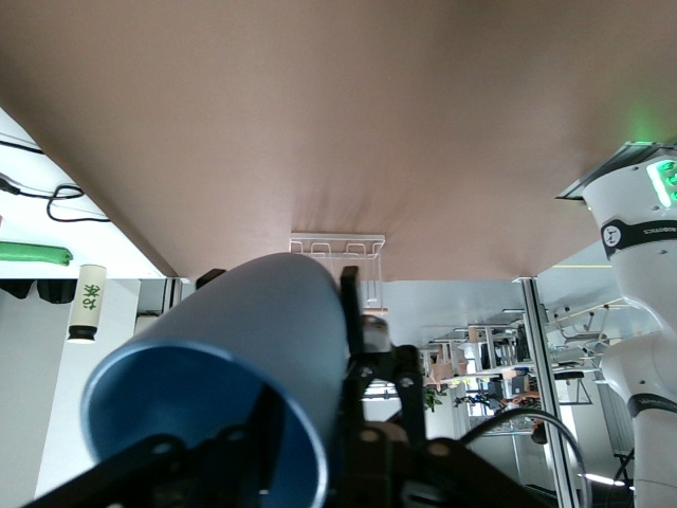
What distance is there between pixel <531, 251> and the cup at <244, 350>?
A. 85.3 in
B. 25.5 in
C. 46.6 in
C
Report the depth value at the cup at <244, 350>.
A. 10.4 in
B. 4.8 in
B
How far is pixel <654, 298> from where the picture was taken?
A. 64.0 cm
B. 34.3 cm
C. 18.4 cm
A
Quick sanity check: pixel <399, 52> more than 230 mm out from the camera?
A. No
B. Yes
B
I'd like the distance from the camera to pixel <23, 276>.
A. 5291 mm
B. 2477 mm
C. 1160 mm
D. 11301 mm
C
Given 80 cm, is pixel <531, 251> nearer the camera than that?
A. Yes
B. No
B
